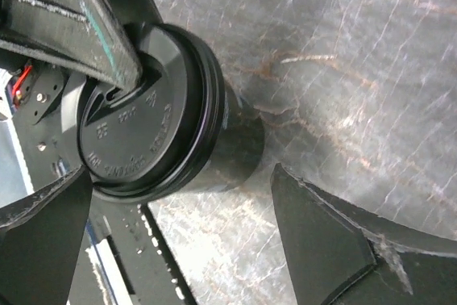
[request] Tell me the sideways offset of the lid at x=139, y=122 relative to the end effector.
[reply] left: 0.018 meters
[request] Forward distance along the approach axis, fingertips to the lid at x=139, y=122?
[reply] roughly 0.019 meters
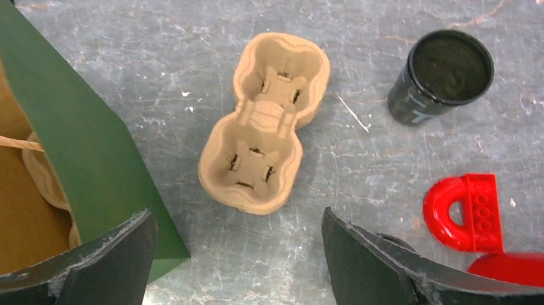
[request] Tell me the sideways offset of the black coffee cup at x=447, y=74 relative to the end effector.
[reply] right: 0.229 meters
[request] Forward distance along the approach axis, fingertips to the black coffee cup at x=447, y=74?
[reply] roughly 0.237 meters
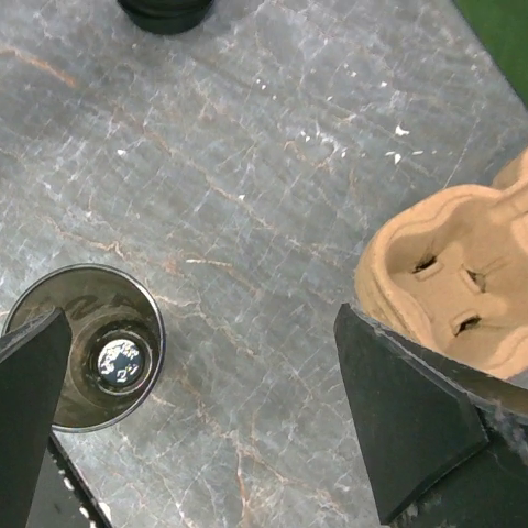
[request] Tell me the sideways offset of the tan pulp cup tray at x=482, y=266 relative to the end effector.
[reply] right: 0.176 meters
[request] Forward distance along the approach axis, fingertips to the lidless black cup at x=107, y=303?
[reply] roughly 0.094 meters
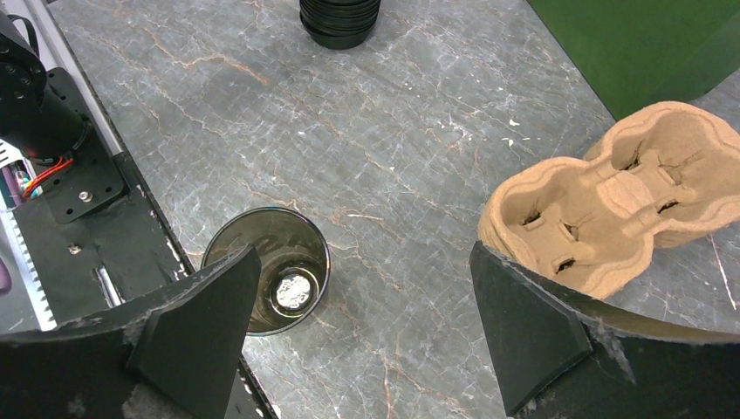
[request] Tell me the sideways offset of the tan pulp cup tray at x=578, y=217 relative to the end effector.
[reply] right: 0.174 meters
[request] Forward distance along the approach axis, fingertips to the tan pulp cup tray at x=578, y=217?
[reply] roughly 0.108 meters
